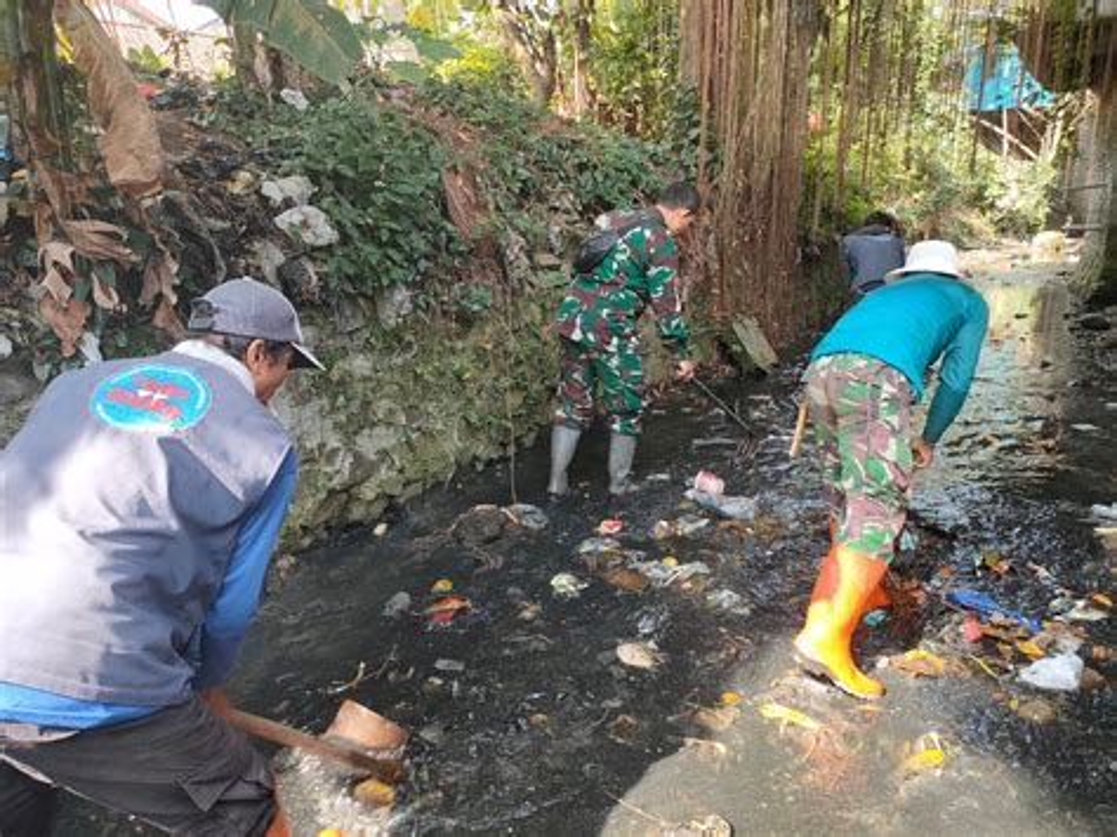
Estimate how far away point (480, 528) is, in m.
4.238
